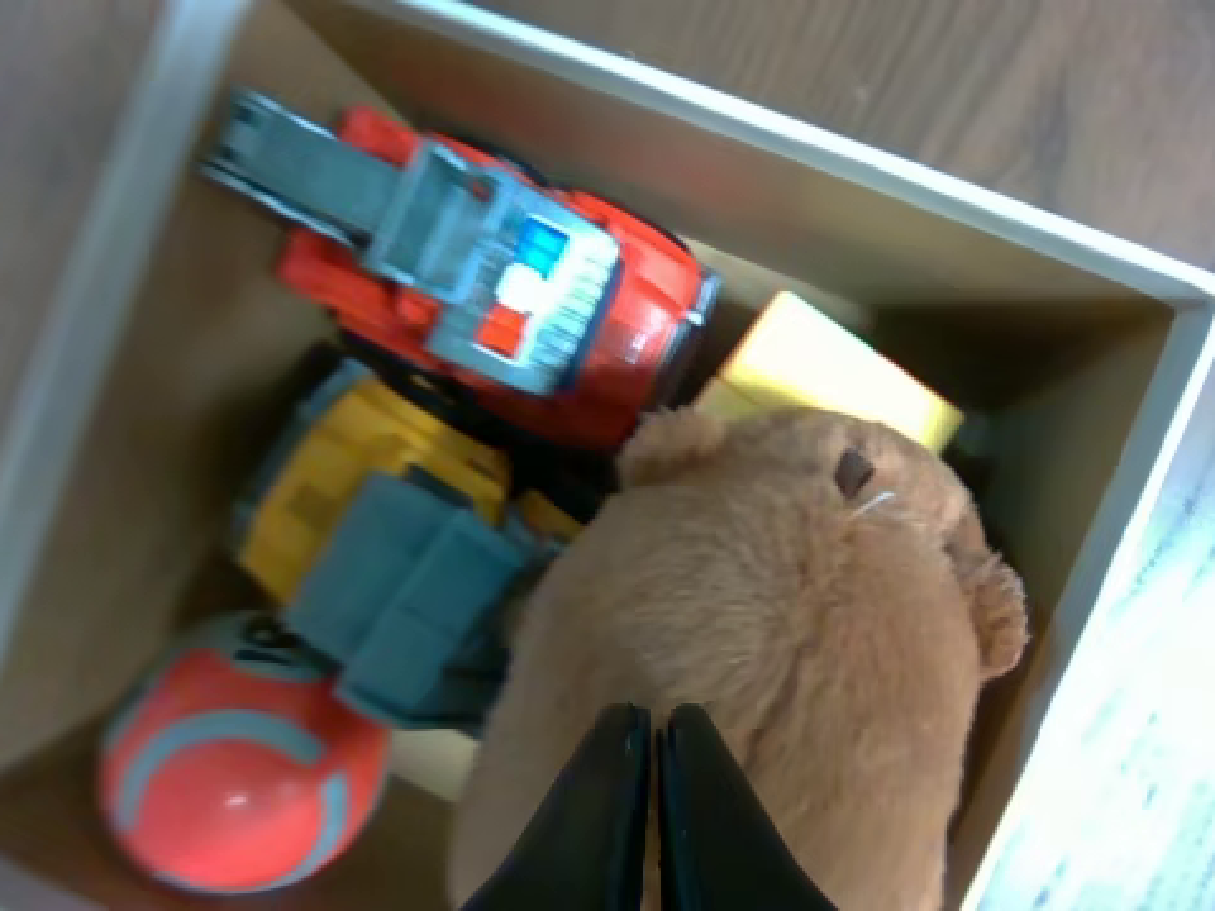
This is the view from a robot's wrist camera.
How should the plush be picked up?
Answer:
Pinch its soft body gently but firmly and lift it slowly, so that it doesn't drag other things along.
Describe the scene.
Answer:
An open box on a wood-grain surface holds several toys, including a brown furry plush, a red and gray toy vehicle, a yellow and gray toy vehicle, a red ball with gray markings and a yellow block. Dark gripper fingers reach in from the bottom of the view.
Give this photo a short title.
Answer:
Box of assorted toys
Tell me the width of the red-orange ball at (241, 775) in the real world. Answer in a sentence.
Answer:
To fit around the red-orange ball at (241, 775), the fingers should spread 5.2 centimeters.
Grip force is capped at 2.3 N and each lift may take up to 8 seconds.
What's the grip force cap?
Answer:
The grip force is capped at 2.3 N.
